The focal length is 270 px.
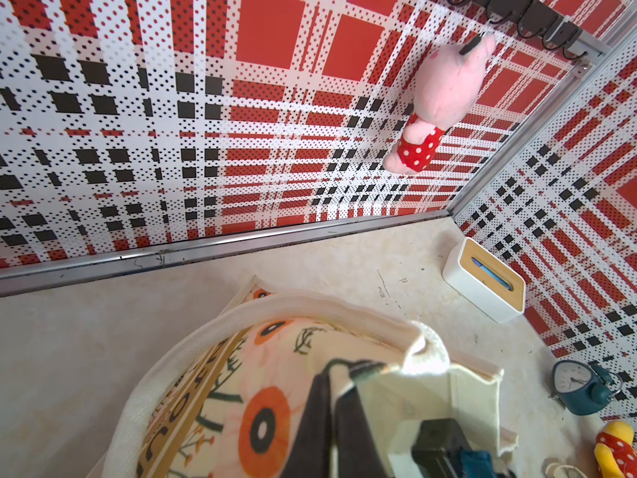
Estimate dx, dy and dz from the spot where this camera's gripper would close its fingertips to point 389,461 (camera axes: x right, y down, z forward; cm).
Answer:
(3.7, 7.1, 5.9)

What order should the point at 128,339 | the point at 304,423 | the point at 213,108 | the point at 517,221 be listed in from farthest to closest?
the point at 517,221
the point at 128,339
the point at 213,108
the point at 304,423

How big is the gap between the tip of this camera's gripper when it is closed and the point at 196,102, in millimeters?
352

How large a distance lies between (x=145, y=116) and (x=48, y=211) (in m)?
0.193

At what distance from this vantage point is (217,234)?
1.826 ft

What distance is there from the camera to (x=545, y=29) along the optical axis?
15.38 inches

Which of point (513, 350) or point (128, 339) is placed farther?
point (513, 350)

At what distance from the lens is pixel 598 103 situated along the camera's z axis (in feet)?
1.818

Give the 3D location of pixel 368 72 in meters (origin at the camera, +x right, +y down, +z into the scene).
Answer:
(0.075, -0.231, 0.391)

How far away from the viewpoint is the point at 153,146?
0.361 meters

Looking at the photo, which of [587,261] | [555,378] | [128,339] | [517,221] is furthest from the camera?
[517,221]

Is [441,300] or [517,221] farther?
[517,221]

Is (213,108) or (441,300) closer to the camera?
(213,108)

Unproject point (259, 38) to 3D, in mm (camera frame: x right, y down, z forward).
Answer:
(-66, -212, 303)

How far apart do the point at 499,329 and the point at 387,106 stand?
0.541 m

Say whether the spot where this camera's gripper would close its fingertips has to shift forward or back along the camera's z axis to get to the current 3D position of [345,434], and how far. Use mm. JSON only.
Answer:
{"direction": "back", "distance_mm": 28}

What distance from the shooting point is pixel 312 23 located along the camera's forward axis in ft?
1.017

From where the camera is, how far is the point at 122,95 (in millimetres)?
300

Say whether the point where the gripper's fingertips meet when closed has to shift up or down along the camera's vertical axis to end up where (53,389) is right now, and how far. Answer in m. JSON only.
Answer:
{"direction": "down", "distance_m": 0.120}

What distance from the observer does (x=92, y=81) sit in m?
0.280

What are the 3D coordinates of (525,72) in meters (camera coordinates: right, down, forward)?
(0.416, -0.312, 0.515)

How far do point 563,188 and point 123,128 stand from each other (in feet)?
2.900

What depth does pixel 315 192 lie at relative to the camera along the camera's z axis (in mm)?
584

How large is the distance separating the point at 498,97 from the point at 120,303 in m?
0.781

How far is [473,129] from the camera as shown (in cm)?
60.7

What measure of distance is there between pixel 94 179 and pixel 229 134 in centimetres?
18.1

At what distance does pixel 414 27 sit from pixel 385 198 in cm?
39.8
